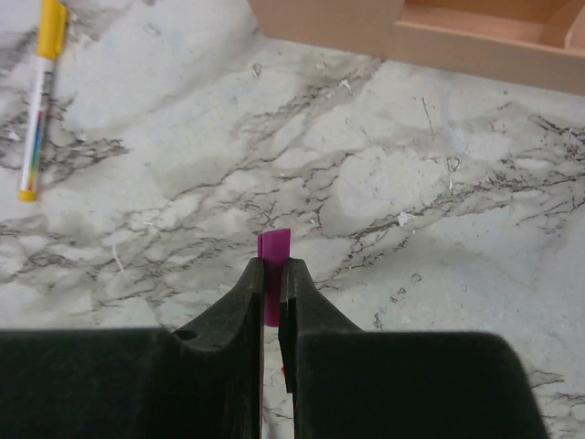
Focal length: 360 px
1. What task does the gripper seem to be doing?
It seems to be picking up or moving a slim object with a magenta end.
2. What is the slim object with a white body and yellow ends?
a marker pen
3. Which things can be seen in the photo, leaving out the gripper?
marker, open box, magenta-tipped object, marbled surface
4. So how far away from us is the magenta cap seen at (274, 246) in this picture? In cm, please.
14.1
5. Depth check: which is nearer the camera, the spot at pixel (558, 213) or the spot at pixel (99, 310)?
spot at pixel (558, 213)
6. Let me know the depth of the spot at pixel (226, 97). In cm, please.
23.5
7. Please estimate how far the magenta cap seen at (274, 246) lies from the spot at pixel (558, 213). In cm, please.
17.5
